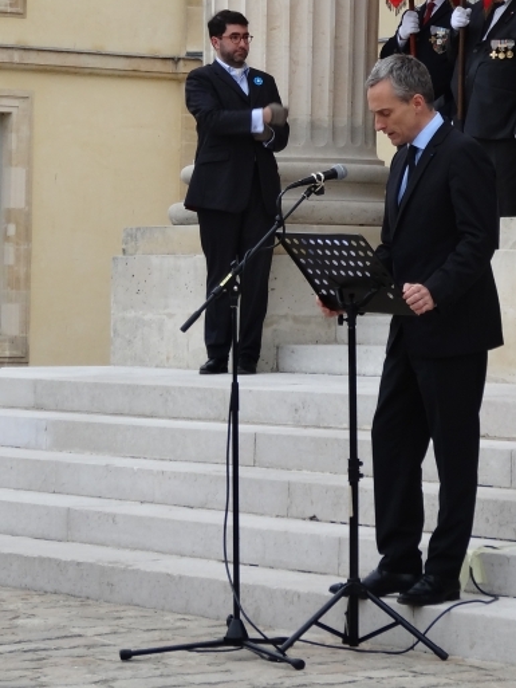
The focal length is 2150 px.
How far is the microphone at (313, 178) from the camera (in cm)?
699.2
